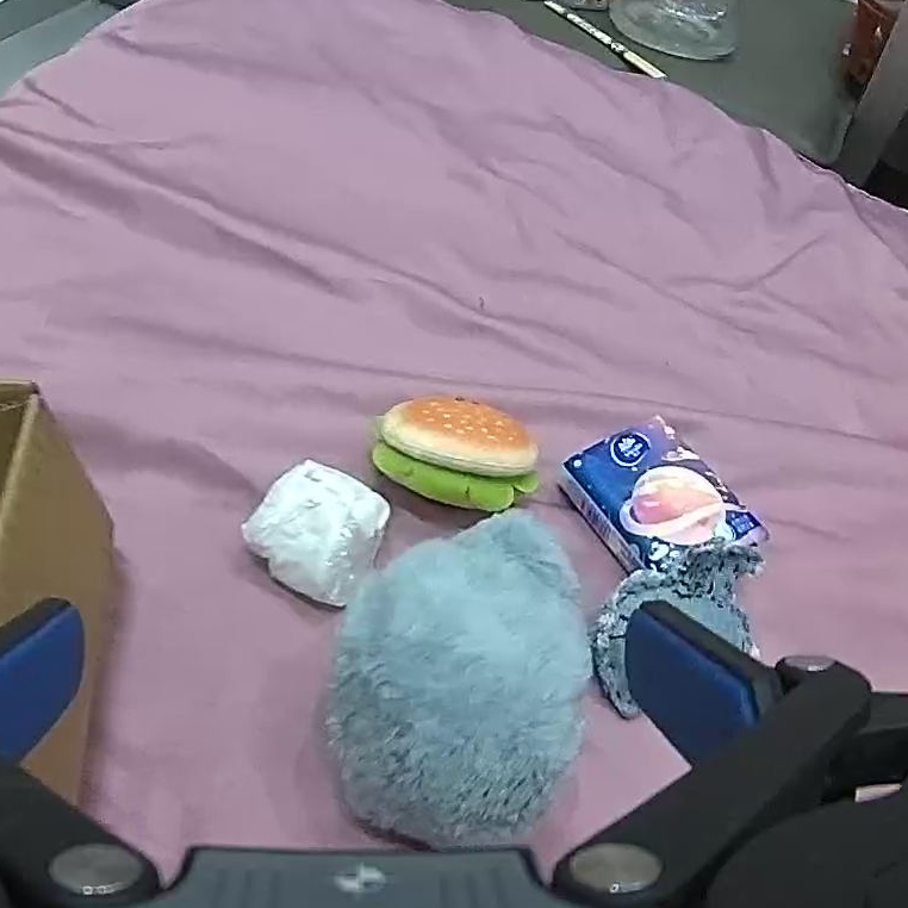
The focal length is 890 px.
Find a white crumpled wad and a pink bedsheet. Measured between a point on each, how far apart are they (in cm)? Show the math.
White crumpled wad: pixel (315, 530), depth ≈ 30.2 cm
Pink bedsheet: pixel (366, 224), depth ≈ 44.7 cm
Offset across the image ≈ 13.5 cm
Depth offset = 44.7 − 30.2 = 14.5 cm
Distance = √(offset across the image² + depth offset²) = √(13.5² + 14.5²) = 19.8 cm
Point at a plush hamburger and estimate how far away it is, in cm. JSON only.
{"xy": [458, 451], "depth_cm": 31.2}
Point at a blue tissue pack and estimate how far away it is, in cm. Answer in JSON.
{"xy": [660, 507], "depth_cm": 31.4}
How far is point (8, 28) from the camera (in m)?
1.47
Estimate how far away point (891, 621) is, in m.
0.31
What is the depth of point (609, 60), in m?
0.64
